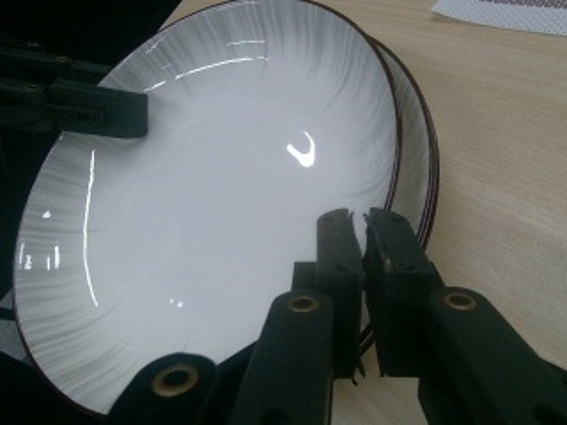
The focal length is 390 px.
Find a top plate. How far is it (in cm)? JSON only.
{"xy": [169, 227], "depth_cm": 19.6}
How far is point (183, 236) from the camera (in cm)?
19.3
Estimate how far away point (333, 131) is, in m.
0.178
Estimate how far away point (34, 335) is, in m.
0.170
